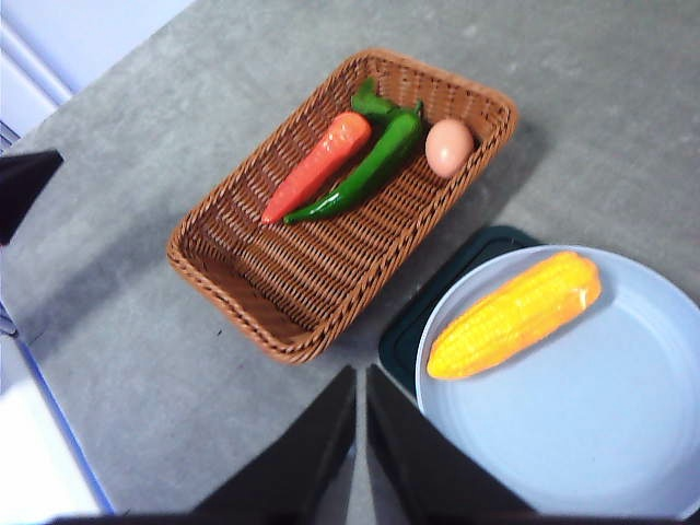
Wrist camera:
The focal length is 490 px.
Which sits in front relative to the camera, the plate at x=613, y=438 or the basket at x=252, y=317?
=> The plate.
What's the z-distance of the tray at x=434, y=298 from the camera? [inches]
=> Approximately 16.0 in.
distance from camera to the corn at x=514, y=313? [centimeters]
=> Approximately 33.5 cm.
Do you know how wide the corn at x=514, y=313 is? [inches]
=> Approximately 1.8 in.
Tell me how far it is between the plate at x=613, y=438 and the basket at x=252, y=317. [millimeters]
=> Approximately 263 mm.
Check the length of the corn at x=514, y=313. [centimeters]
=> Approximately 13.7 cm.
